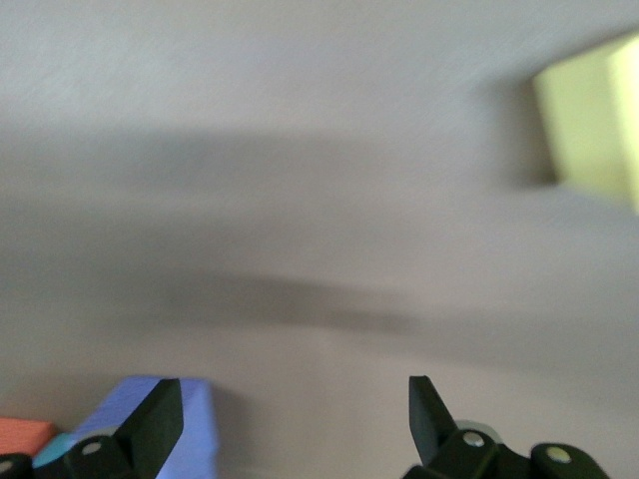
**tool tip to the yellow block near (589, 92), in tool frame
Tell me briefly.**
I'd say 11.9 cm to the right, 12.0 cm up and 0.3 cm forward.

